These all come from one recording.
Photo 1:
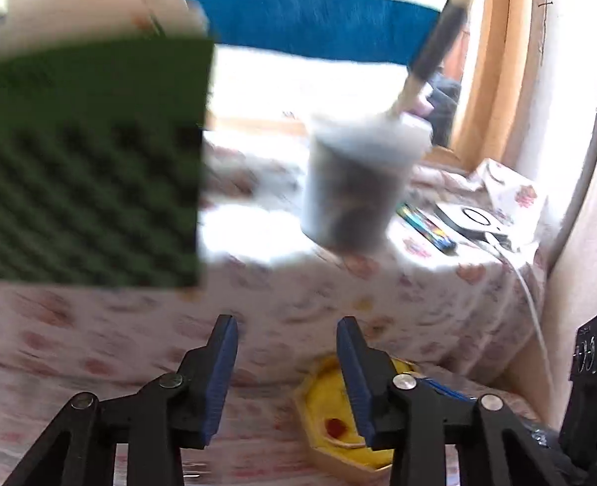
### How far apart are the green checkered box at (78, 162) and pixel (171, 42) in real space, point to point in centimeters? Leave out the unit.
6.4

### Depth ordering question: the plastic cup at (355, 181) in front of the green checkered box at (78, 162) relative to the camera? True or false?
false

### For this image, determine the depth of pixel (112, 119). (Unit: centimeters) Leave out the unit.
9.9

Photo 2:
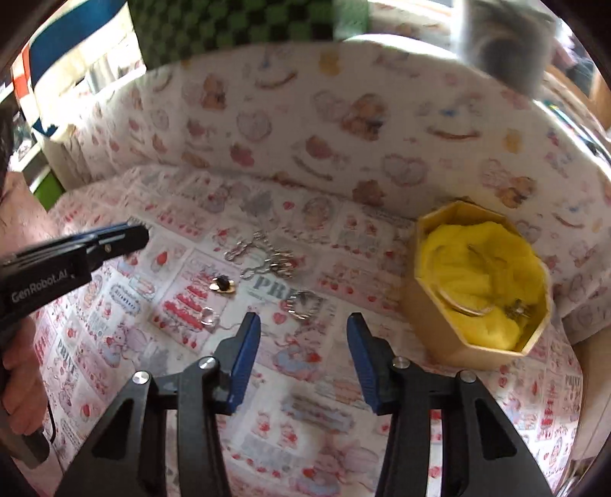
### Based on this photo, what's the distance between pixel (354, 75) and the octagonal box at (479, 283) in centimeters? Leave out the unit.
17.0

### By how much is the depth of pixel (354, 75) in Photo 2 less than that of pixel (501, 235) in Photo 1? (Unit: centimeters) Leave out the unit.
18.0

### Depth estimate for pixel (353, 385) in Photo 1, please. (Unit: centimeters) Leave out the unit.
8.7

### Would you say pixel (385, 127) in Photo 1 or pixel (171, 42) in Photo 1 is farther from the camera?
pixel (385, 127) in Photo 1

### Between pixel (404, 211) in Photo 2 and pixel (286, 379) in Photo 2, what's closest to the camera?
pixel (286, 379) in Photo 2

